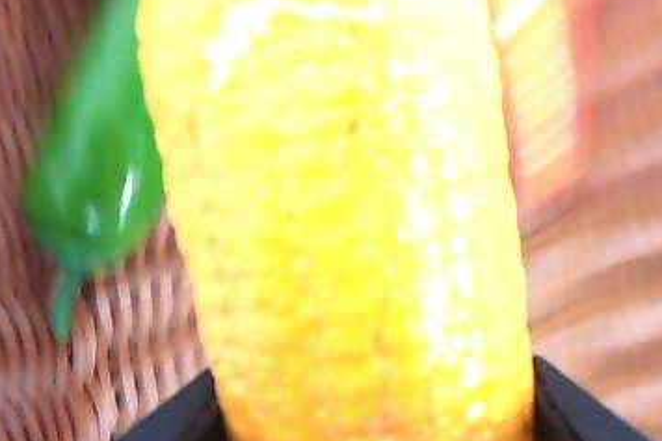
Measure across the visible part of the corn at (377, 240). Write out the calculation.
Real size ~ 4.0 cm
Opposite edges: (186, 264), (517, 223)
Apparent size = sqrt((517 - 186)**2 + (264 - 223)**2) = 334 px
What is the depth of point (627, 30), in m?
0.21
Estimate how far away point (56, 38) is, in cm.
22.3
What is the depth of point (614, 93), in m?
0.22
